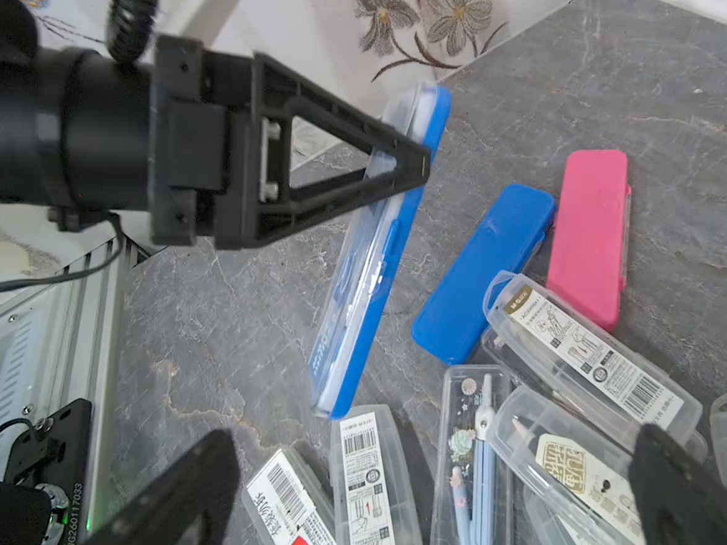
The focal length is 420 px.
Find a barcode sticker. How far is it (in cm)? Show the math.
Location: (302, 537)
Endpoints: (269, 533), (315, 506)
Apparent span = sqrt((315 - 269)^2 + (533 - 506)^2) = 53 px
True span ≈ 3.3 cm
Distance = focal length * true span / apparent span = 420 * 3.3 / 53 = 26.2 cm
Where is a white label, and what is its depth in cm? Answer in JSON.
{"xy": [617, 377], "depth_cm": 23.9}
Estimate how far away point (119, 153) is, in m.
0.151
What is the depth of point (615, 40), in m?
0.499
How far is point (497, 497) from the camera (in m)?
0.241
